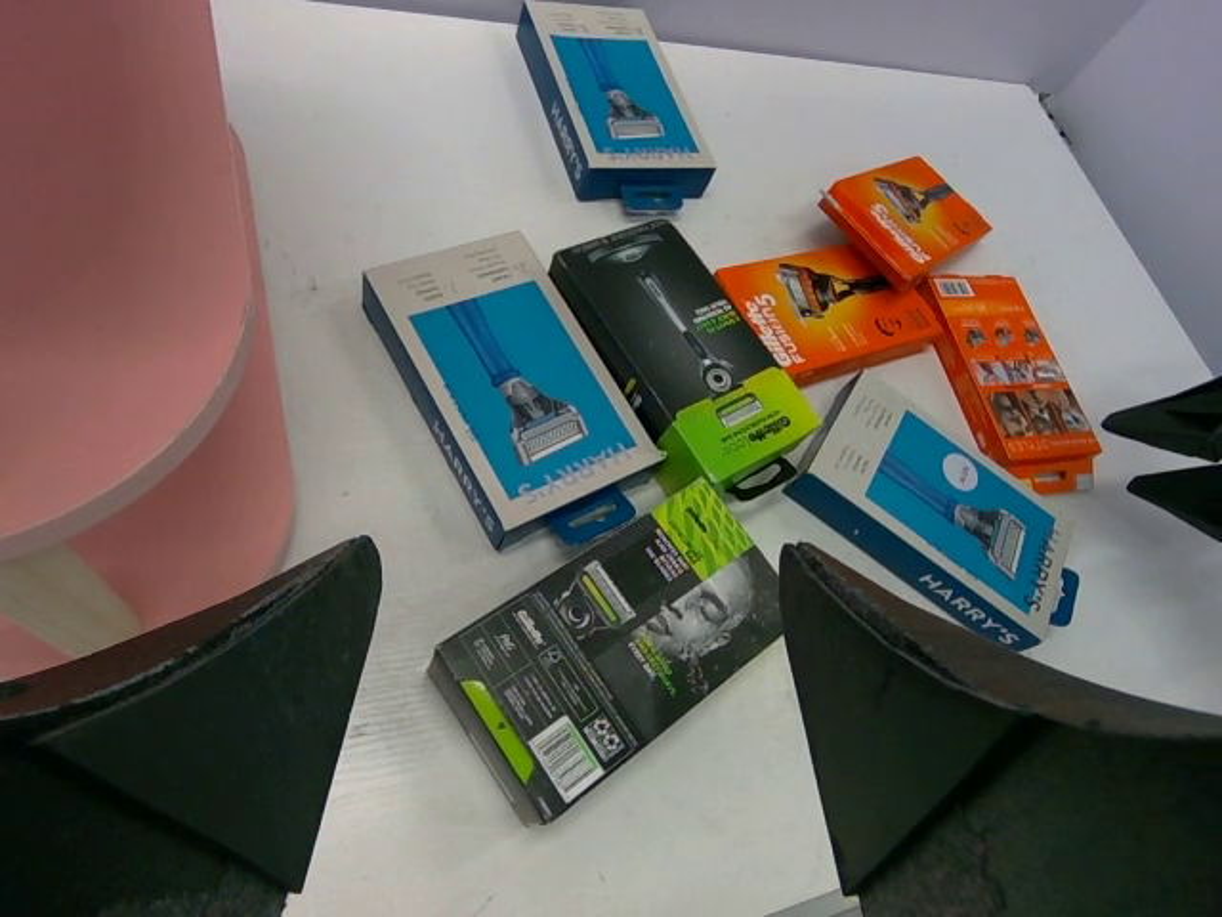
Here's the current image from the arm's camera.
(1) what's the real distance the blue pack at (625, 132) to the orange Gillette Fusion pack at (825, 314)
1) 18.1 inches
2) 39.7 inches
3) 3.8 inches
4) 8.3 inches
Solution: 4)
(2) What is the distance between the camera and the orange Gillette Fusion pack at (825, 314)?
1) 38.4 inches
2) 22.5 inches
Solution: 2)
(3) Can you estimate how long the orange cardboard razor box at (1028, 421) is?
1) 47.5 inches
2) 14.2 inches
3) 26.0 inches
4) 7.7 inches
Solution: 4)
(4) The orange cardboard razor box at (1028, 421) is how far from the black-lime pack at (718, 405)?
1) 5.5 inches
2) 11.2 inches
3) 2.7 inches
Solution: 2)
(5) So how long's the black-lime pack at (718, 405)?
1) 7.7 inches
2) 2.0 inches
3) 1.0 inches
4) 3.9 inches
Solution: 1)
